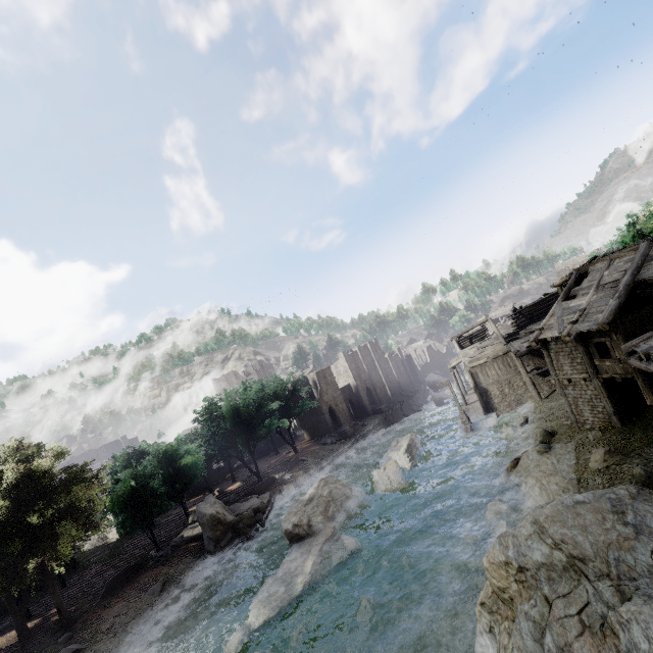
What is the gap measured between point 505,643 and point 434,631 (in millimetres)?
4736

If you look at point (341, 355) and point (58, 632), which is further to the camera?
point (341, 355)

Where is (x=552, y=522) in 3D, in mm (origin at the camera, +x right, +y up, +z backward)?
(7208, -6265, -10414)

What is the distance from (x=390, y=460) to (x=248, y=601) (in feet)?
58.5

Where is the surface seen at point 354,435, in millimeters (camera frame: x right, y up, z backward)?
(4334, -16786, -50438)

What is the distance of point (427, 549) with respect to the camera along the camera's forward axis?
18594 millimetres

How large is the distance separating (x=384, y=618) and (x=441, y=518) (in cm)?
760

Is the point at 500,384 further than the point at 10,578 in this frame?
Yes

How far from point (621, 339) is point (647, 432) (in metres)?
4.87

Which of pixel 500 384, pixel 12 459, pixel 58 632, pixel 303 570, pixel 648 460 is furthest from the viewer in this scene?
pixel 500 384

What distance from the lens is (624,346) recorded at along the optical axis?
13.8 m

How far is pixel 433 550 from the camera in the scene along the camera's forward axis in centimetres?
1819

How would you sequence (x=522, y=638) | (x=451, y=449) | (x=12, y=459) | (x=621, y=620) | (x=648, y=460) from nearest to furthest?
(x=621, y=620) < (x=522, y=638) < (x=648, y=460) < (x=12, y=459) < (x=451, y=449)

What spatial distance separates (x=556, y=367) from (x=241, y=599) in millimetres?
24781

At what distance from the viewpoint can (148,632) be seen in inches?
753

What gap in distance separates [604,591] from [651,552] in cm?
160

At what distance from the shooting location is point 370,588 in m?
17.2

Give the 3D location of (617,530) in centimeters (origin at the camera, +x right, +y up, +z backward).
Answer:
(828, -579, -928)

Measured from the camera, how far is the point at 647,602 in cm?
706

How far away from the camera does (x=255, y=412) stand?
128 feet

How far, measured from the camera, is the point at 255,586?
21406mm

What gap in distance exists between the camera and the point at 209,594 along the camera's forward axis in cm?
2152

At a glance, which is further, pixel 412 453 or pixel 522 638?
pixel 412 453
